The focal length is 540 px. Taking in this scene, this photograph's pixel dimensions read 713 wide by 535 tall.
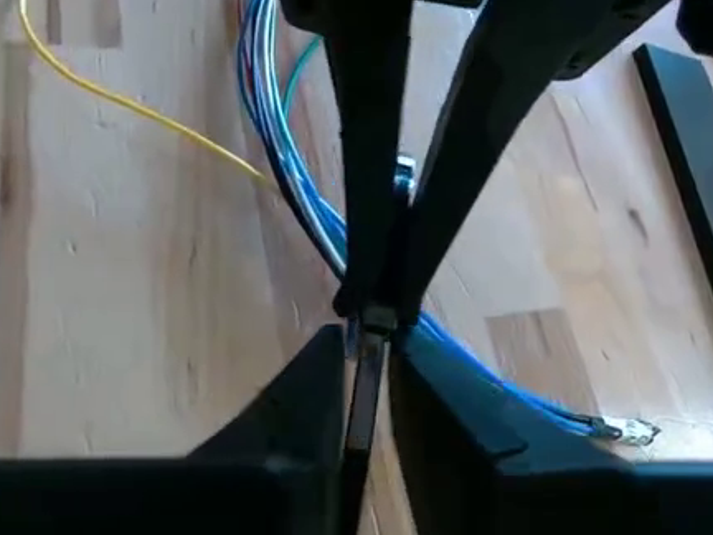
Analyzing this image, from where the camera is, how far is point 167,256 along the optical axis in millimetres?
178

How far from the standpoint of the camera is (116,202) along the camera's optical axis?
17.8 cm

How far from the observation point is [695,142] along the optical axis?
31.8cm

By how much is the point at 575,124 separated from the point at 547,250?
8.8 centimetres

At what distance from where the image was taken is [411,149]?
24.2cm

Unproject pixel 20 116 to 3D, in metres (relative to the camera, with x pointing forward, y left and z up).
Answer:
(0.176, 0.116, 0.052)

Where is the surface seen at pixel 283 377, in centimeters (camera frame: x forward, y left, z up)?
(7.9, 1.1, -1.6)

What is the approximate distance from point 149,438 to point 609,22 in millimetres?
155

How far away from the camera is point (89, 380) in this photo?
0.506 ft

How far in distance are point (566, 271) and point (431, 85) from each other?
10.9 centimetres

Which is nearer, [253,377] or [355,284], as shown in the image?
[355,284]

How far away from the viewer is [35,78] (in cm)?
18.3

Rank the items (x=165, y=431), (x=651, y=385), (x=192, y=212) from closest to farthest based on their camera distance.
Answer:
1. (x=165, y=431)
2. (x=192, y=212)
3. (x=651, y=385)

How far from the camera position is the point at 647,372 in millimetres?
245

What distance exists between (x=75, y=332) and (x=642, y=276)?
25.0 cm

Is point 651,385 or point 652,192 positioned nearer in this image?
point 651,385

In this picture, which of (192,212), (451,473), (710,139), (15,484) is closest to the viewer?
(15,484)

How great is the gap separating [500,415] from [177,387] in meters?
0.121

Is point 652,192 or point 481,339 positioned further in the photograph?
point 652,192

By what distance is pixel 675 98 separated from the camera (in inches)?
12.95

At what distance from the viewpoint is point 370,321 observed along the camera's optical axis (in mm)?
101

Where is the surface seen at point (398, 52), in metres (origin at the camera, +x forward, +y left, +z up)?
(0.093, -0.007, 0.038)

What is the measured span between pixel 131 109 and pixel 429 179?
14.4 cm
